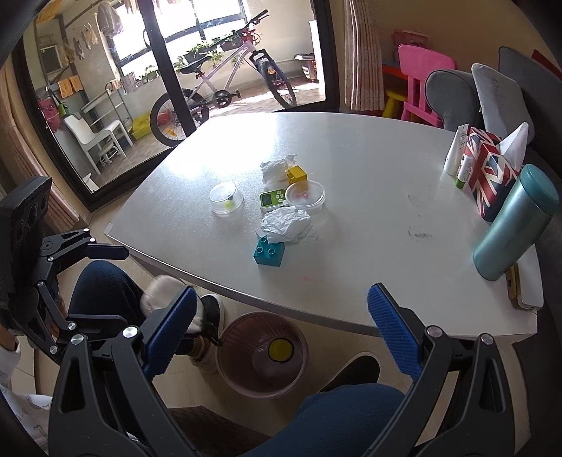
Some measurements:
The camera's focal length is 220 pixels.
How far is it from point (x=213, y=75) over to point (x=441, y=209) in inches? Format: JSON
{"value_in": 67.4}
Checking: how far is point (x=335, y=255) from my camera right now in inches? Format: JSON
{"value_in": 10.7}
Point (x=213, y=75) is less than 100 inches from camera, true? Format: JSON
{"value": true}
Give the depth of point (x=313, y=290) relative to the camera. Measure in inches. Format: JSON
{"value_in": 9.7}
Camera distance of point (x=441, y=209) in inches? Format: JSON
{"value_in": 11.1}
